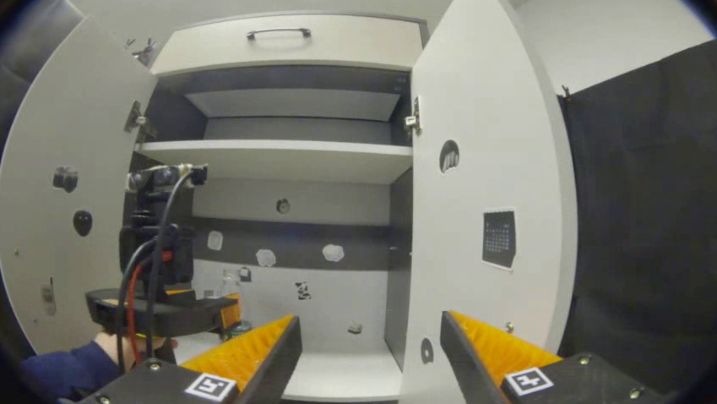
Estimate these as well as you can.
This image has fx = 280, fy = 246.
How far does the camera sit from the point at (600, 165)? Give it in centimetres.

67.1 cm

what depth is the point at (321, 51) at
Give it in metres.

0.178 m

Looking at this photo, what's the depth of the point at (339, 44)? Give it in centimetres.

17.9 cm

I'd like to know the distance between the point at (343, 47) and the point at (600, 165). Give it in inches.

39.2 in

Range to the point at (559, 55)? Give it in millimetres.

886 mm

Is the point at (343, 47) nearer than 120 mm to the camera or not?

No

